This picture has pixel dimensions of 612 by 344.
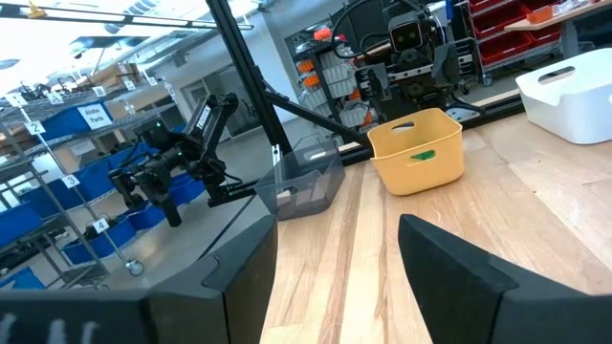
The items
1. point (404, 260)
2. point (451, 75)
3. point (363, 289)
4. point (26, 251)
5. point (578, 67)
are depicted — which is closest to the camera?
point (404, 260)

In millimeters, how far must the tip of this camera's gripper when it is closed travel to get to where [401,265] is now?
282

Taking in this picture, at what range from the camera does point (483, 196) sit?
41.7 cm

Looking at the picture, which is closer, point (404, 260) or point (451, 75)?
point (404, 260)

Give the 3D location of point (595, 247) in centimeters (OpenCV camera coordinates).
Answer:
(26.2, 6.7, 27.8)

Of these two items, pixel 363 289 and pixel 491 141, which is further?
pixel 491 141

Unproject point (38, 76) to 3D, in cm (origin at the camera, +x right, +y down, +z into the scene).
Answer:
(-295.5, -108.1, 338.2)

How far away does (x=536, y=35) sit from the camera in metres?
3.293

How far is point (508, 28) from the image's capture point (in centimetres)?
260.9

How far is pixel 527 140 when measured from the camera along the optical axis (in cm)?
50.5

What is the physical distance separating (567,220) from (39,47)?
463.3 cm

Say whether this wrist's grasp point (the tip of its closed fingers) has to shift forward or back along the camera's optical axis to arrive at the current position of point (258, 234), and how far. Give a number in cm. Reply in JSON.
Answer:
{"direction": "back", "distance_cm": 2.2}

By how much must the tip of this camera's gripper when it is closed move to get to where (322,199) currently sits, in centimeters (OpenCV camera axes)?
(2.0, 2.6, 45.2)

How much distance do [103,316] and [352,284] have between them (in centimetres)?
35.4

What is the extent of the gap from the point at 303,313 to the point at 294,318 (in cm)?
1.2

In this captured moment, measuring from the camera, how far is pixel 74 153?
3.066 meters

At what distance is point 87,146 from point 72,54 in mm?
1364

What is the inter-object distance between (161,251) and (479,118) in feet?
9.173

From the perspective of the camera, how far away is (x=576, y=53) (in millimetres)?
2322

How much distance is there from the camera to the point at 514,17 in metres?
3.448

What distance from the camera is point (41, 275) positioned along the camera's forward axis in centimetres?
260.2

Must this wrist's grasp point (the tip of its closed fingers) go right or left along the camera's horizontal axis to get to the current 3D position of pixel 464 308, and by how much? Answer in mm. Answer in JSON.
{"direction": "right", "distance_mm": 25}

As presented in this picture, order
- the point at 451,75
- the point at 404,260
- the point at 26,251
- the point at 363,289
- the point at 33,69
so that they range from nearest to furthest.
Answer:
the point at 404,260 → the point at 363,289 → the point at 451,75 → the point at 26,251 → the point at 33,69

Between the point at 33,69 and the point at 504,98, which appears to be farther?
the point at 33,69

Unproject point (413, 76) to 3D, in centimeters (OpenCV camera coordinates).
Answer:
(17.1, -15.5, 49.0)

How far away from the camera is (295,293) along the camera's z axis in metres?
0.387

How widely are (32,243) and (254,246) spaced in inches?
134.82
